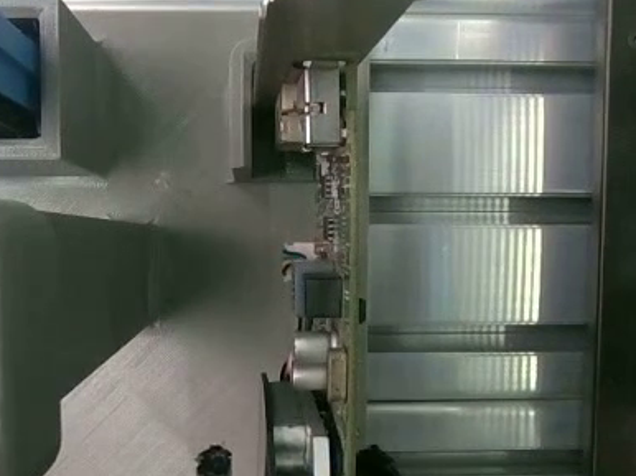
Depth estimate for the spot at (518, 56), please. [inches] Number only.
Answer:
8
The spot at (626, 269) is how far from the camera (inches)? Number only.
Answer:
7
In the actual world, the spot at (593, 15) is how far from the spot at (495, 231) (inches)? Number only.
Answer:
3
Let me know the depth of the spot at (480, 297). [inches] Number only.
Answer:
8
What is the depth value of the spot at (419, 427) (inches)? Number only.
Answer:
8
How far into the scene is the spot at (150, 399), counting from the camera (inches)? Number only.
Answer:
7
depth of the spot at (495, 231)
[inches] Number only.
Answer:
8
